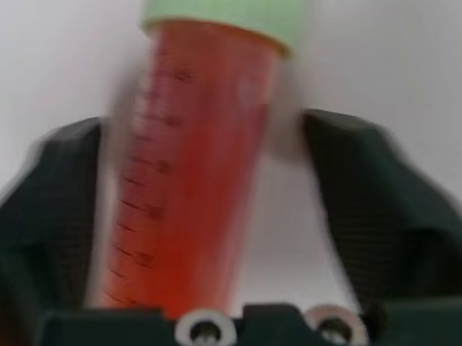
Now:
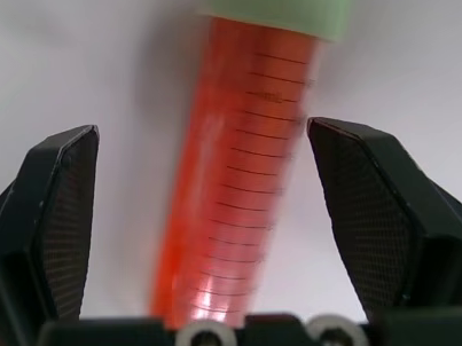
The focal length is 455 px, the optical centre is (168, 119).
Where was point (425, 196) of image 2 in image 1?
on the gripper
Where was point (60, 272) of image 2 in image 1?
on the gripper
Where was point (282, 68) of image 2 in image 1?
moved
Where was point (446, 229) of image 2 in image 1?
on the gripper
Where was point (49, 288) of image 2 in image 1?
on the gripper
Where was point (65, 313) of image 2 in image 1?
on the gripper
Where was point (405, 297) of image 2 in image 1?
on the gripper
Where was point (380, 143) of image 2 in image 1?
on the gripper
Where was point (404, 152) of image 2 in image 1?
on the gripper
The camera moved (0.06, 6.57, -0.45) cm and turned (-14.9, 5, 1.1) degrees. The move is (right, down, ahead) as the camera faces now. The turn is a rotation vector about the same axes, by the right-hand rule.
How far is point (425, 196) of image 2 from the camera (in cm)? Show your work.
In image 1: it moves with the camera, so can't triangulate
Depth by eye ≈ 6.7 cm
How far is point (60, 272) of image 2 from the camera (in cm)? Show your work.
In image 1: it moves with the camera, so can't triangulate
Depth by eye ≈ 7.0 cm
